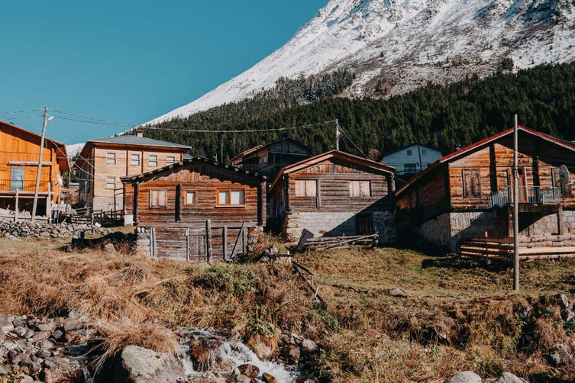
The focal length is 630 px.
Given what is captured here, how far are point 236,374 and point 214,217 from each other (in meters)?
19.6

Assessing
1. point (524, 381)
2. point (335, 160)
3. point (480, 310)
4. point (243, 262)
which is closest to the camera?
point (524, 381)

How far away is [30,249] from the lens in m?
35.3

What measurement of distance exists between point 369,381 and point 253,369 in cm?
398

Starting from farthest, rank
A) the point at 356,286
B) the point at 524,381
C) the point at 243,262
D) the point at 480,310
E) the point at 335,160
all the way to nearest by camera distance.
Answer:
the point at 335,160 → the point at 243,262 → the point at 356,286 → the point at 480,310 → the point at 524,381

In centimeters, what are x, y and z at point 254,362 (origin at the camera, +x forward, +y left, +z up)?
(2279, 120, -611)

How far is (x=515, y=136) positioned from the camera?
98.2 feet

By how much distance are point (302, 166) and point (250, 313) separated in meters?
18.9

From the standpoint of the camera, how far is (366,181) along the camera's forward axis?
147 ft

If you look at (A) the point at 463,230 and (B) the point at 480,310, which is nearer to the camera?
(B) the point at 480,310

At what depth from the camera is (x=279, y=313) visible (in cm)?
2637

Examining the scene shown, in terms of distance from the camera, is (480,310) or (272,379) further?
(480,310)

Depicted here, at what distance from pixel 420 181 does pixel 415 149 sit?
30.5 metres

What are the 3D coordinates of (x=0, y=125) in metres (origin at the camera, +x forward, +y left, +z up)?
(50.99, 24.20, 5.54)

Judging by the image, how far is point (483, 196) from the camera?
40757 mm

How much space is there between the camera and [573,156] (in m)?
42.0

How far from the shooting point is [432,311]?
2602 cm

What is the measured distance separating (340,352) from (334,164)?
23.1 m

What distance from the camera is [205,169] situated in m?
40.7

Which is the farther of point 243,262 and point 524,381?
point 243,262

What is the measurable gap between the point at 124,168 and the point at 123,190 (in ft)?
26.5

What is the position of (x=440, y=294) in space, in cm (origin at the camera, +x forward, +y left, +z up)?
(2890, -682, -460)

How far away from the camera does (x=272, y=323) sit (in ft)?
84.0
